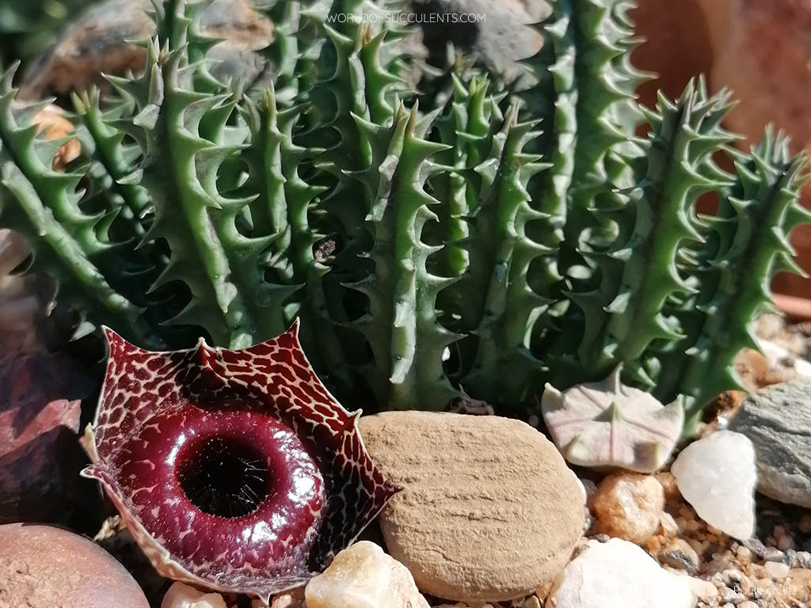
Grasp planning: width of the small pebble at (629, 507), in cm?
around 1 cm
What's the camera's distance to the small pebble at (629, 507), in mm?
around 184 mm
